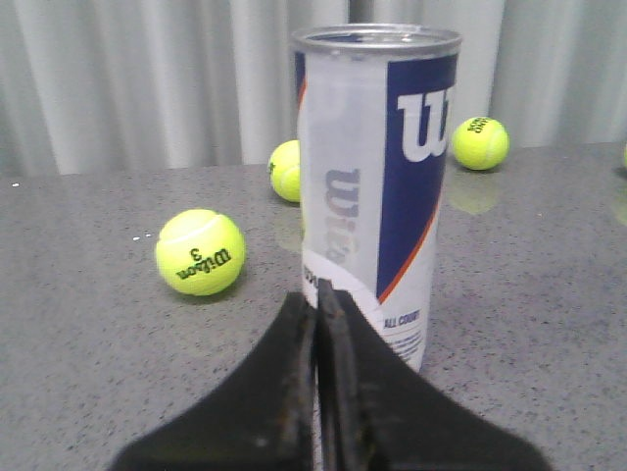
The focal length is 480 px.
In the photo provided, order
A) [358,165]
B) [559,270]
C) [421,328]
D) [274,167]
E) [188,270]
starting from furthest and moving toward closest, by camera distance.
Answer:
[274,167] > [559,270] > [188,270] > [421,328] > [358,165]

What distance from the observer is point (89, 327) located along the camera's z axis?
0.352 metres

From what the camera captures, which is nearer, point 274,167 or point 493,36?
point 274,167

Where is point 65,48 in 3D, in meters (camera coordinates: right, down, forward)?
(-0.282, -0.187, 0.548)

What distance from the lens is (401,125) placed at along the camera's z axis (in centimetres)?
20.0

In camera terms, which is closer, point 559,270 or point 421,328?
point 421,328

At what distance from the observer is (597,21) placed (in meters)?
0.679

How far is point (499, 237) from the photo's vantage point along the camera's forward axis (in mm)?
467

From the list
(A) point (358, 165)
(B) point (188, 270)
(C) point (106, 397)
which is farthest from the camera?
(B) point (188, 270)

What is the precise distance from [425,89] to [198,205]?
1.253 feet

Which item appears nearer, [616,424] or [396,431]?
[396,431]

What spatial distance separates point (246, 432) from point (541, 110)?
0.757 m

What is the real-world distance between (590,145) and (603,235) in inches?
11.35

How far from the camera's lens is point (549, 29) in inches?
26.20

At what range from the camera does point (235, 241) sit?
37.0 cm

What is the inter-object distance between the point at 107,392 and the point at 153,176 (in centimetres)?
35.5

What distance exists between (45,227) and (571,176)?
1.986 feet

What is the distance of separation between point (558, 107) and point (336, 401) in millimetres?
735

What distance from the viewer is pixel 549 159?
65.6 centimetres

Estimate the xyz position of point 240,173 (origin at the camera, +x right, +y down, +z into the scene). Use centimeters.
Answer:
(-9.5, -5.2, 61.9)

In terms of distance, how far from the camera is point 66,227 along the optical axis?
489 mm

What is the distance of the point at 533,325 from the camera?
354 mm

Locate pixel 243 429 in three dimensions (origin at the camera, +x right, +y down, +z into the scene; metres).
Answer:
(-0.009, 0.028, 0.063)
